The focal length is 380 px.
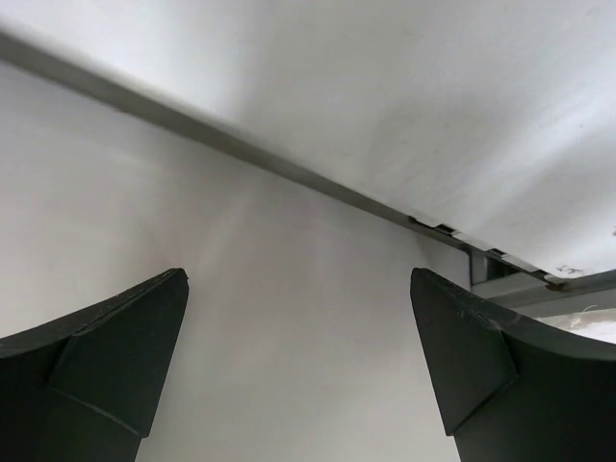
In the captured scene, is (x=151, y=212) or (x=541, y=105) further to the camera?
(x=151, y=212)

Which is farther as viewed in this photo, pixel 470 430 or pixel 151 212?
pixel 151 212

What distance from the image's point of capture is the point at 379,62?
0.068 metres

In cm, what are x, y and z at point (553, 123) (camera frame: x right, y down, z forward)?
(4.8, -2.2, 7.4)

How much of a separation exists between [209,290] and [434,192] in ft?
0.353

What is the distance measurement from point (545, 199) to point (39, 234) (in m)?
0.172

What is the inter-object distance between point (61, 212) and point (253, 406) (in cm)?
11.2

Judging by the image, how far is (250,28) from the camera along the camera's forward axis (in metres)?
0.066

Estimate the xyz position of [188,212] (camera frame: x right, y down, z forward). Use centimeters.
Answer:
(-5.7, -1.1, 17.4)

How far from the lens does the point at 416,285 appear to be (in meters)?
0.144

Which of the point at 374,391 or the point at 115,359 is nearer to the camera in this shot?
the point at 115,359

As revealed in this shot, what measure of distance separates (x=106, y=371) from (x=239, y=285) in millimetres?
83

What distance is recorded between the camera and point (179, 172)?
178 millimetres

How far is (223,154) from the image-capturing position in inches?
7.51

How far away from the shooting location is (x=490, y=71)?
66 millimetres

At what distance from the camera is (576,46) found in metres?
0.059

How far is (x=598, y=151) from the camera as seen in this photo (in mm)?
78
